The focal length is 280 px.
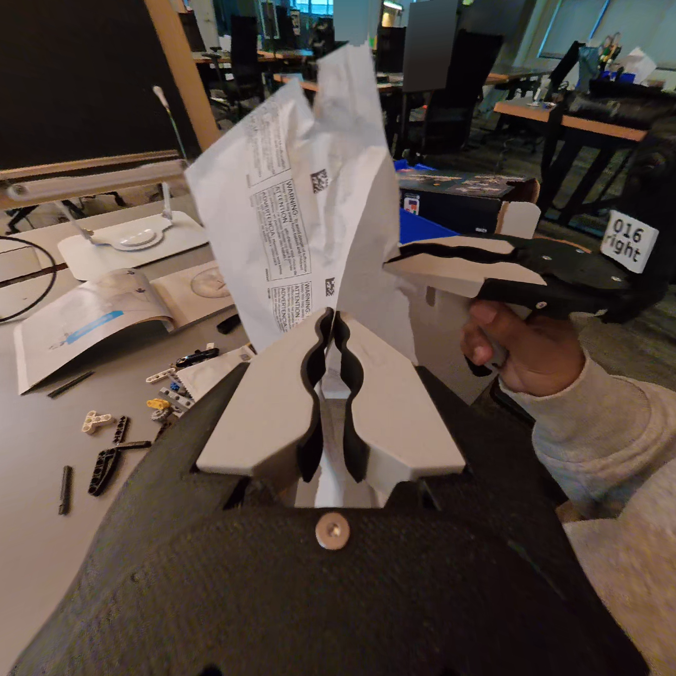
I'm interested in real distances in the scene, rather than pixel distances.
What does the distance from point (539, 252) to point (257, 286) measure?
201mm

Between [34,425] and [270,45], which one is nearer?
[34,425]

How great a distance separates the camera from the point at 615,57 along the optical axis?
5.283ft

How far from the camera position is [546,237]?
82.64 inches

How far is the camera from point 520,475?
0.207ft

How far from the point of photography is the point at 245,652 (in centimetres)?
3.8

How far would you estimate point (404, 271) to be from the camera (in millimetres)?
192

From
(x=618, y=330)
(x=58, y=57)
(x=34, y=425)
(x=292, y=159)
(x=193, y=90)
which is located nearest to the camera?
(x=292, y=159)

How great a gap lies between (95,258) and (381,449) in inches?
24.18

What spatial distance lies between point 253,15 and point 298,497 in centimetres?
589.8

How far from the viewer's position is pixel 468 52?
1796 millimetres

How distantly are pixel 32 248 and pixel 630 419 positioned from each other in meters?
0.851

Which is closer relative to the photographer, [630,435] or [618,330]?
[630,435]

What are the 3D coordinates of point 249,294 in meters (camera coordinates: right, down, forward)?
(-0.056, -0.028, 0.180)

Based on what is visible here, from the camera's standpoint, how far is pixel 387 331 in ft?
0.628

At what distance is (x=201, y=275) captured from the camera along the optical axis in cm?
46.8

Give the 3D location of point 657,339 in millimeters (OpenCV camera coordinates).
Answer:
(1633, 6, 1447)

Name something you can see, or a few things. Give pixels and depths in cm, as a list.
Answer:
- blue bin (420, 228): 43.8 cm
- dark lego box (457, 197): 43.0 cm
- white paper parts bag (292, 219): 15.6 cm
- open instruction booklet (102, 314): 35.5 cm
- grey table (33, 530): 23.3 cm
